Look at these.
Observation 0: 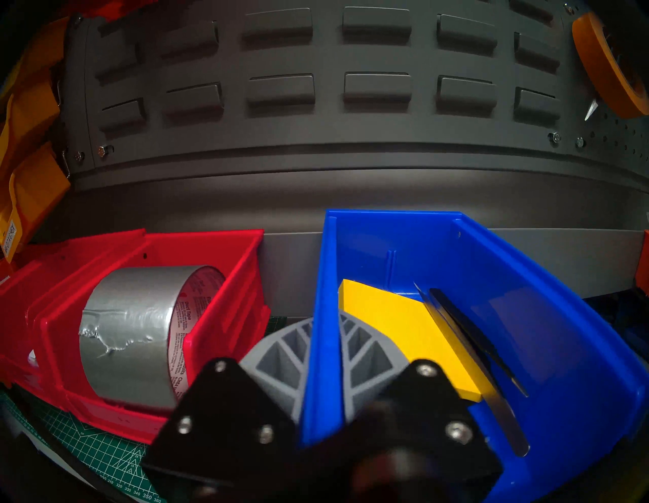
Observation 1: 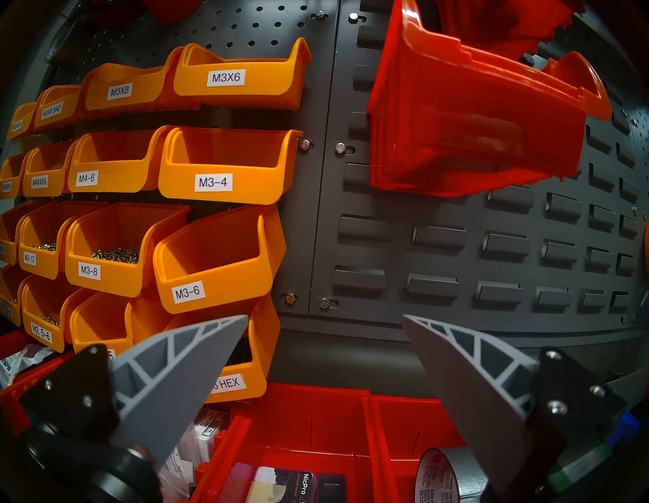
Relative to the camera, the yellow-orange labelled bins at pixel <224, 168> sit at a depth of 16.0 cm.
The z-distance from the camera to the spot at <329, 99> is 23.2 cm.
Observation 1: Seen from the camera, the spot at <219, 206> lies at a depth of 23.8 cm.
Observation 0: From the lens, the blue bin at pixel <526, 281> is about 12.8 cm away.
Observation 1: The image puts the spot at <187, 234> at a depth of 21.0 cm.
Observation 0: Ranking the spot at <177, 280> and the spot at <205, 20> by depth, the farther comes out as the spot at <205, 20>.
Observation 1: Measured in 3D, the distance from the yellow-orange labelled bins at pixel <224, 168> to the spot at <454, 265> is 22.2 cm.
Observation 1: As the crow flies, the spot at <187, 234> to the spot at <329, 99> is 18.7 cm.
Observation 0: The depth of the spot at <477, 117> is 18.2 cm.
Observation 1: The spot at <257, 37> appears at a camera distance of 23.0 cm.
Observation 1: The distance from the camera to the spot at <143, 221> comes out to 23.1 cm.
